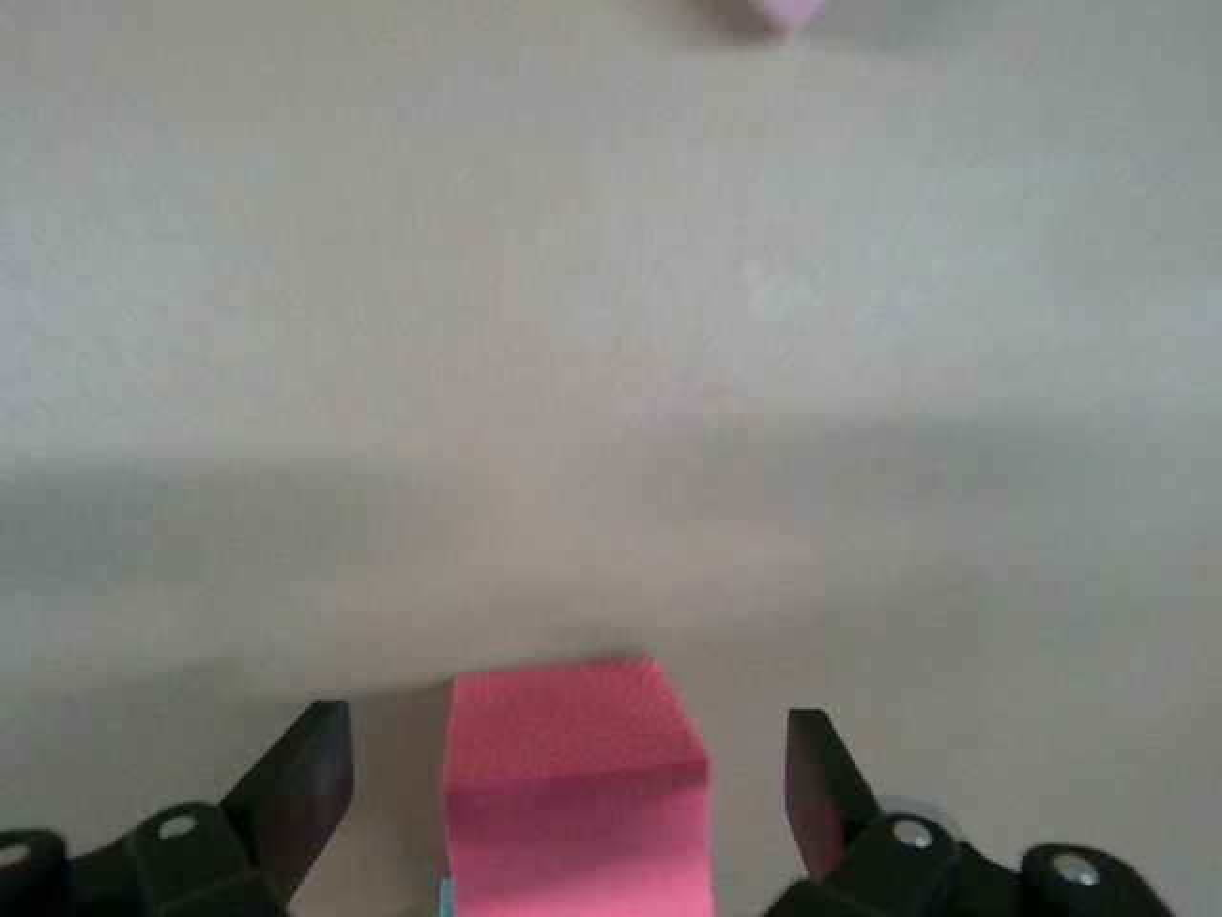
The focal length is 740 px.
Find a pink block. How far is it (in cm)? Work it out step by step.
Position in the image: (575, 782)
Edge pixels: (445, 792), (707, 787)
Apparent span = sqrt((707 - 445)^2 + (792 - 787)^2) = 262 px
Physical span: about 5.6 cm
Distance from the camera = focal length * physical span / apparent span = 740 * 5.6 / 262 = 15.8 cm
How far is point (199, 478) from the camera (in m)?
0.195
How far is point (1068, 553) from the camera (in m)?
0.239
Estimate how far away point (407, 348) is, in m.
0.200
